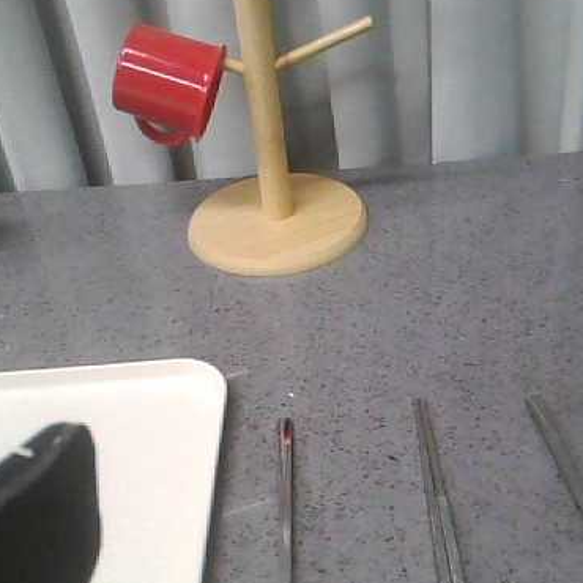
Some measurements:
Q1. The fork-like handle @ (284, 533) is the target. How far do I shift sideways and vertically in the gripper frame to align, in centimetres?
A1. Left 3.2 centimetres / down 19.9 centimetres.

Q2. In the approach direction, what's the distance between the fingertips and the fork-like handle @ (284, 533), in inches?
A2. 8.9 inches.

